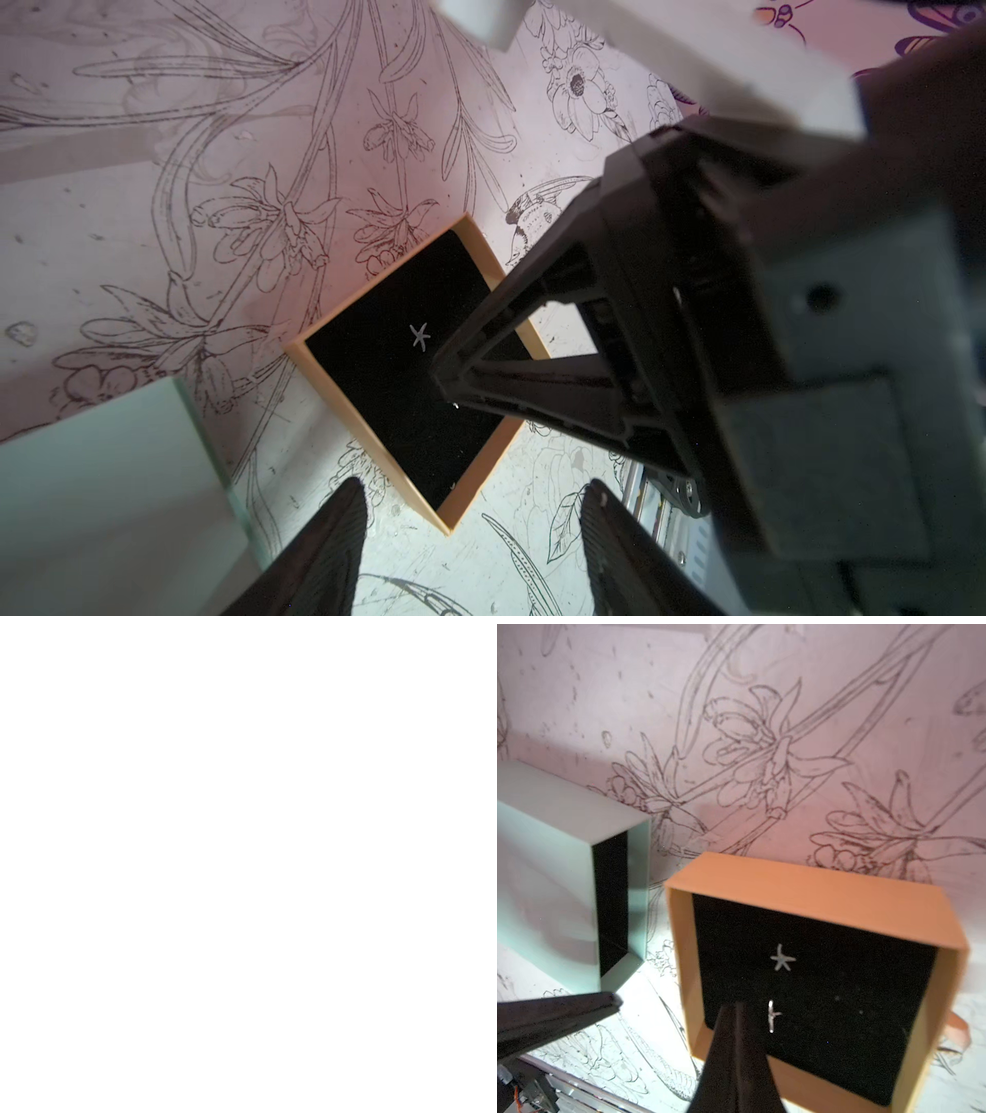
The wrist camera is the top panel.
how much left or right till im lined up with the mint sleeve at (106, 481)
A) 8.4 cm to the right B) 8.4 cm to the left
B

